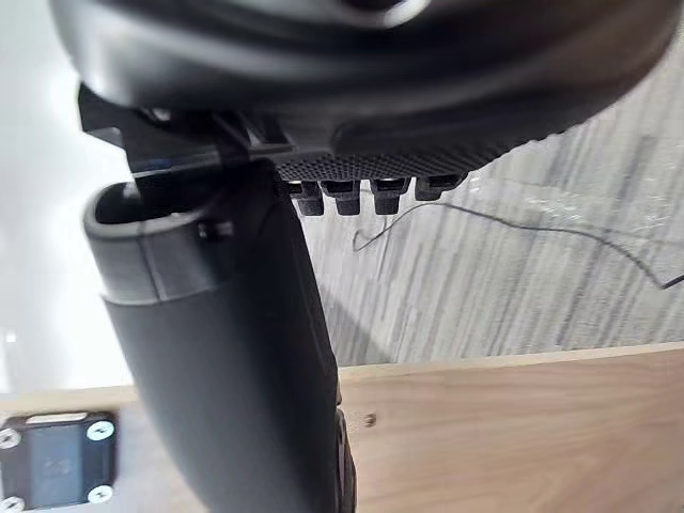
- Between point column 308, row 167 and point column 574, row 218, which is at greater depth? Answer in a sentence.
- That's point column 574, row 218.
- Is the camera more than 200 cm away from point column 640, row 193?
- No
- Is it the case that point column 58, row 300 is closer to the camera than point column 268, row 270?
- No
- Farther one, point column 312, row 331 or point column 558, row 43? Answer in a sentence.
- I'd go with point column 312, row 331.
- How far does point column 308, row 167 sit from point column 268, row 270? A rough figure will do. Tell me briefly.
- About 3 cm apart.
